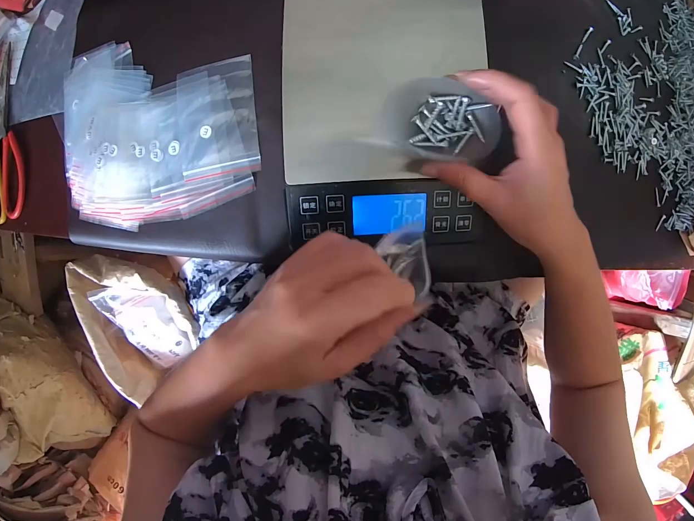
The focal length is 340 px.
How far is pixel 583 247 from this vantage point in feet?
0.663

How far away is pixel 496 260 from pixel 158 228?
0.324 m

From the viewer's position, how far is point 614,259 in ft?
1.019

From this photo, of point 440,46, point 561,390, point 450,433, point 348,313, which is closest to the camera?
point 348,313

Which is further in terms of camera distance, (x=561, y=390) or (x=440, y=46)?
(x=561, y=390)

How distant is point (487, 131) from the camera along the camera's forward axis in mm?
210

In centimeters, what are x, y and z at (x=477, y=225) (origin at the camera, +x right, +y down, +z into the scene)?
(11.3, -3.0, 28.1)

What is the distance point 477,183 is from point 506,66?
0.160m

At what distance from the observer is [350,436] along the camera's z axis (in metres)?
0.218

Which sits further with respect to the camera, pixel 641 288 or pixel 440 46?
pixel 641 288

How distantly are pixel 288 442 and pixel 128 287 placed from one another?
32.2cm

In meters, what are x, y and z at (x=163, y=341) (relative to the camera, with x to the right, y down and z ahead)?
(-0.269, 0.122, 0.440)

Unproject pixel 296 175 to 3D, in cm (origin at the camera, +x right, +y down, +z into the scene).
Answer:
(-3.7, -6.1, 24.0)

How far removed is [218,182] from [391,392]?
0.228m

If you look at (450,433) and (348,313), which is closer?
(348,313)

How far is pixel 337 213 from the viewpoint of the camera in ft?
0.875

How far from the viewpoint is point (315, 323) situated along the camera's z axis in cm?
16.1

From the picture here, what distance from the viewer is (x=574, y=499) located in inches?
5.89

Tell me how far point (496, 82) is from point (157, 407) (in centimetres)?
35.2

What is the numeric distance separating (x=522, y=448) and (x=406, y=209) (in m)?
0.213

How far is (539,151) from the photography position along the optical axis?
172 millimetres

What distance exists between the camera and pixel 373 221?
0.897 feet

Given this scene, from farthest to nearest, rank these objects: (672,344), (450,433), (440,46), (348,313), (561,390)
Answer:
(672,344), (561,390), (450,433), (440,46), (348,313)
